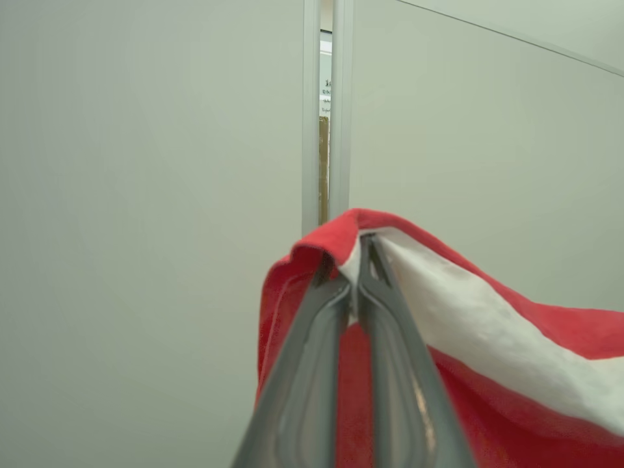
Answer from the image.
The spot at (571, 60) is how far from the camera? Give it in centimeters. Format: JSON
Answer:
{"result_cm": 68.9}
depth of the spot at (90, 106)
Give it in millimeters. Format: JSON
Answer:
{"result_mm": 478}
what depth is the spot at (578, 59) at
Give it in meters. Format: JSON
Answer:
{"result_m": 0.693}
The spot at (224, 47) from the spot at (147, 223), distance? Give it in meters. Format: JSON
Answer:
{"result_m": 0.309}
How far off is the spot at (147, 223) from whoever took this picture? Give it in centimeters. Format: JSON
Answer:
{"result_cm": 51.5}
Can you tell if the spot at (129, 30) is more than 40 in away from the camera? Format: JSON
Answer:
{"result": false}
